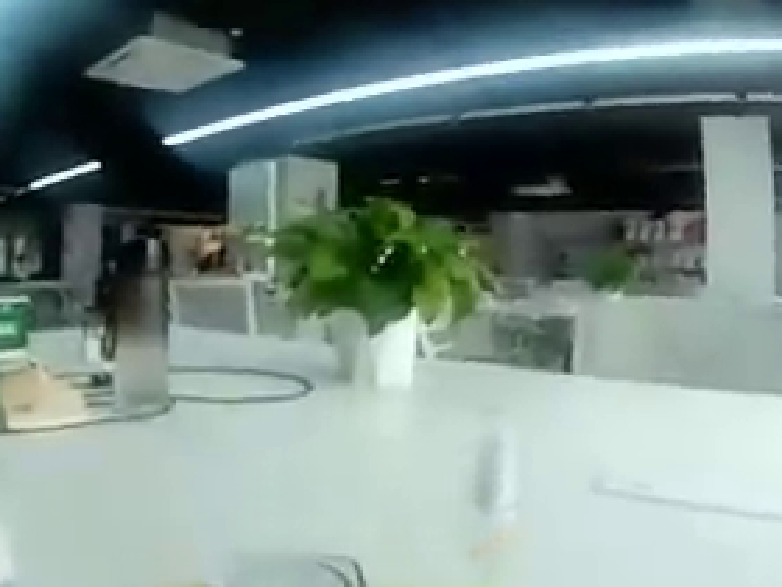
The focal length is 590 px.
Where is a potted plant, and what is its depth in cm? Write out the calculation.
Location: (378, 292)
Edges: (331, 316), (444, 225)
Apparent size = √((444 − 331)² + (316 − 225)²) = 145 px
True size ≈ 23.4 cm
Distance = focal length × true size / apparent size = 590 × 23.4 / 145 = 95.2 cm
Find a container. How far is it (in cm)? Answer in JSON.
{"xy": [495, 487], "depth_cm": 28.5}
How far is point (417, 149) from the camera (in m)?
5.421
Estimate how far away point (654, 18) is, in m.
2.854
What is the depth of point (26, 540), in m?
0.360
